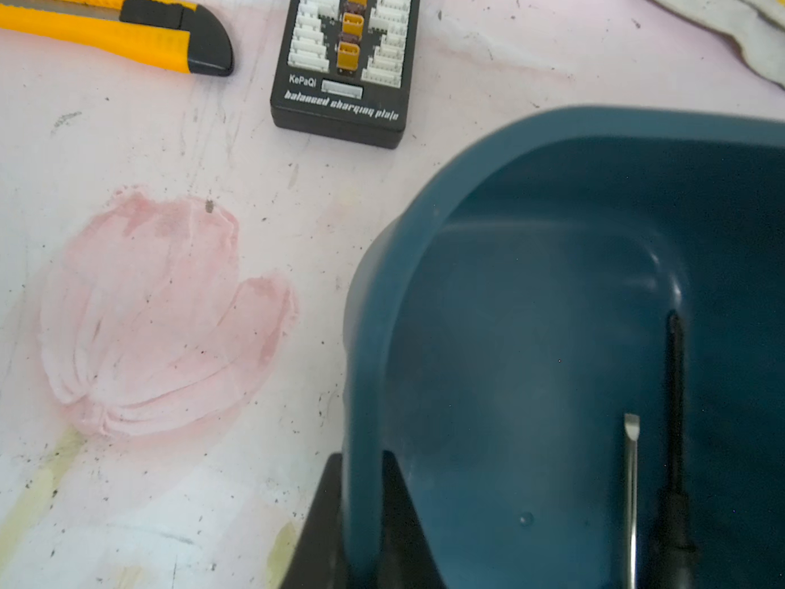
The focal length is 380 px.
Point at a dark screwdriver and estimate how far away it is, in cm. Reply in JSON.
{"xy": [672, 571], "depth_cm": 15.7}
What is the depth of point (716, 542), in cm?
15.9
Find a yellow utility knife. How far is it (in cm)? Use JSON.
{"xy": [165, 32], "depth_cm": 18.8}
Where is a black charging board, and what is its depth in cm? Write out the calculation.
Position in the image: (328, 100)
Endpoints: (286, 22), (415, 38)
Size in pixels = sqrt((415 - 286)**2 + (38 - 22)**2) = 130 px
True size ~ 6.6 cm
Distance = focal length * true size / size in pixels = 380 * 6.6 / 130 = 19.3 cm
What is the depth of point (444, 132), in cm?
20.6
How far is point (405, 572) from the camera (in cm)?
6.1
